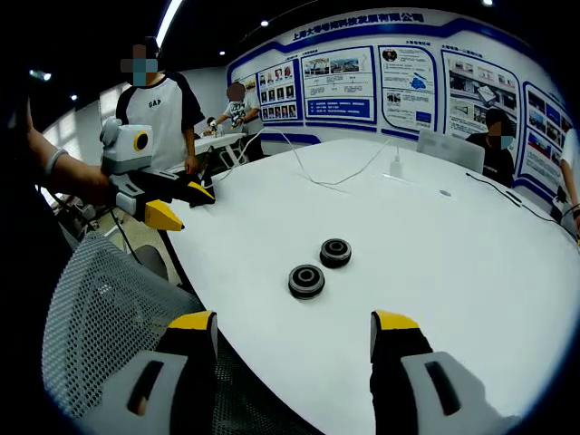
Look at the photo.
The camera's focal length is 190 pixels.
Could a parallel gripper set to 2 cm close around the wheel @ [307, 282]? -> No.
